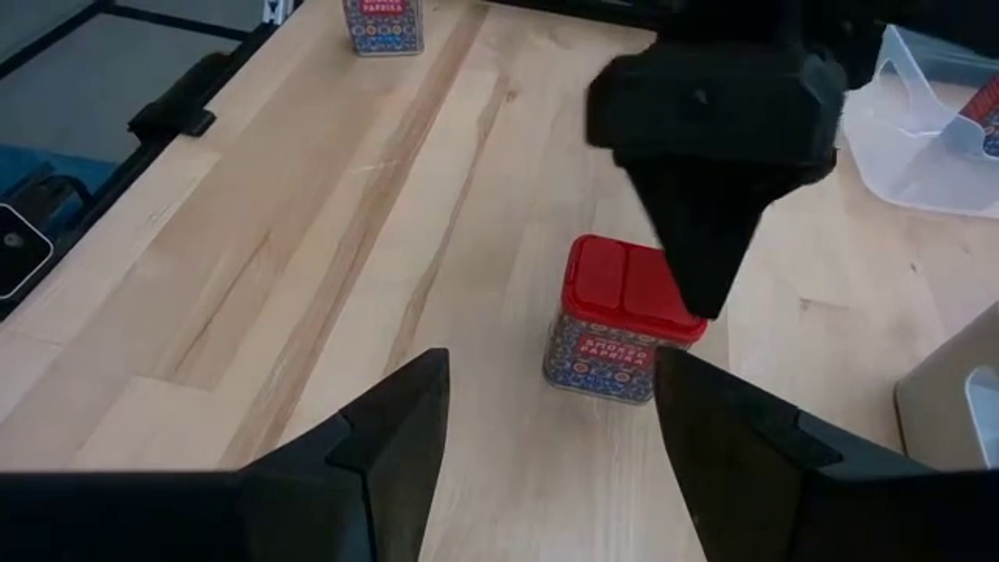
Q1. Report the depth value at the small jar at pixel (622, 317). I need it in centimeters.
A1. 22.2 centimeters

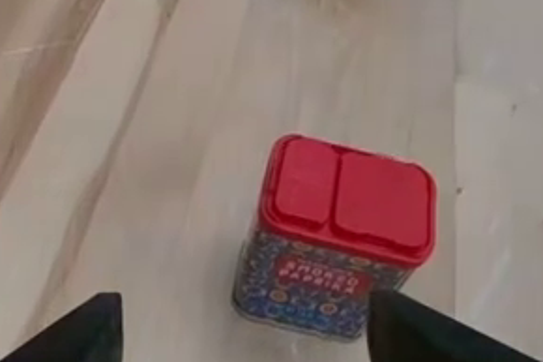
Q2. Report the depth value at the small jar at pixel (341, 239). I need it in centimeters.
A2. 22.1 centimeters

